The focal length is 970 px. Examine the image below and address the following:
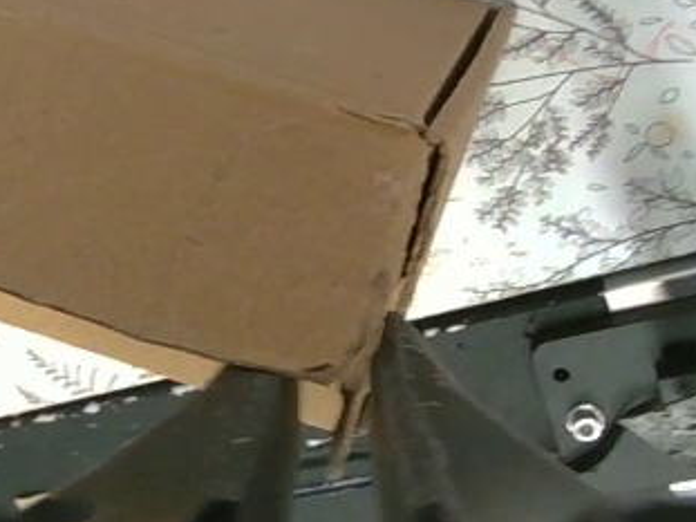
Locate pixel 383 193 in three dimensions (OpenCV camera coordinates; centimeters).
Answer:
(0.6, -1.1, 15.2)

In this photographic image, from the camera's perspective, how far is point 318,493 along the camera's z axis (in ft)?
1.36

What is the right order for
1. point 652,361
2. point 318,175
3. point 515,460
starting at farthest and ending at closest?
point 652,361, point 318,175, point 515,460

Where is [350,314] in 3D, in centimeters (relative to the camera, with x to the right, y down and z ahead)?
(0.0, 0.7, 13.5)

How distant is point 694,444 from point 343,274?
266 millimetres

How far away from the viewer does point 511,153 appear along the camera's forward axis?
0.34 meters

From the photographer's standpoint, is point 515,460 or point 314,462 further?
point 314,462

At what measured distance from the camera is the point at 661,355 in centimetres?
35.3

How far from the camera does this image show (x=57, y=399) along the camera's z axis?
1.406 feet

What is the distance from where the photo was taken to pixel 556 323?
14.30 inches

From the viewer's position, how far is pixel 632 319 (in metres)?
0.35

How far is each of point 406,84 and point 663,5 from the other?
0.16 m

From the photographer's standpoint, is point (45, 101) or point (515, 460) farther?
point (45, 101)

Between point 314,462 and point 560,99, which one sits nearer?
point 560,99

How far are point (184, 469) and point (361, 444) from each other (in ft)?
1.06

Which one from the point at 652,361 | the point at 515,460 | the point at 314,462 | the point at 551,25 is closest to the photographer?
the point at 515,460

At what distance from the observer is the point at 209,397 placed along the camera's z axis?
0.356 feet

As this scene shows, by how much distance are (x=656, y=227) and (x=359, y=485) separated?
16.2 cm

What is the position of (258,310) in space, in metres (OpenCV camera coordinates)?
(-0.012, 0.007, 0.134)

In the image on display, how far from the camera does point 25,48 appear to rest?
0.16 m

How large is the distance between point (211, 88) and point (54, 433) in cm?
31.3

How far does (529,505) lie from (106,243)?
0.268ft

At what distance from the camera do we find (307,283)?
138mm
